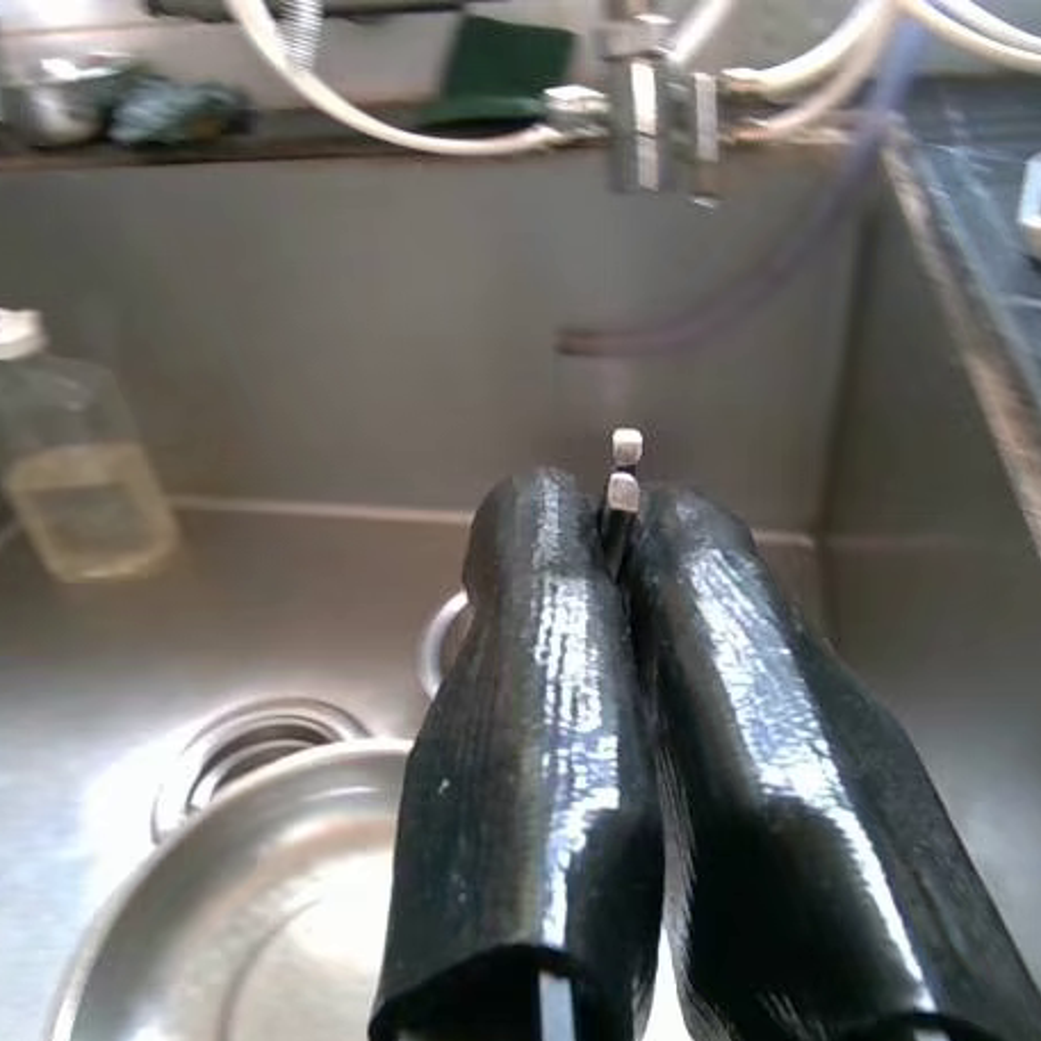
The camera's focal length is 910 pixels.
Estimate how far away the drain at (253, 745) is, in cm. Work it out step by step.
Actual size ≈ 9.0 cm
Edge pixels: (159, 793), (332, 706)
Apparent size = √((332 − 159)² + (793 − 706)²) = 194 px
Depth = focal length × actual size / apparent size = 910 × 9.0 / 194 = 42.2 cm
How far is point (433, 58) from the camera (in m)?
0.456
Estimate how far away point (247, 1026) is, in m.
0.336
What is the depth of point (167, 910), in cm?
34.9
